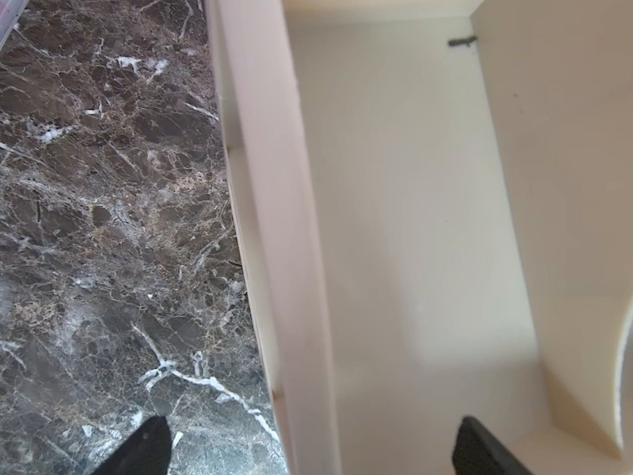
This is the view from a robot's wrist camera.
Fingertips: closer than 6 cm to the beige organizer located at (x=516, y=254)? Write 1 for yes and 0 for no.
0
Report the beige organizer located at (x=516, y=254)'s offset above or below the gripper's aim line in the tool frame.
up: 3.1 cm
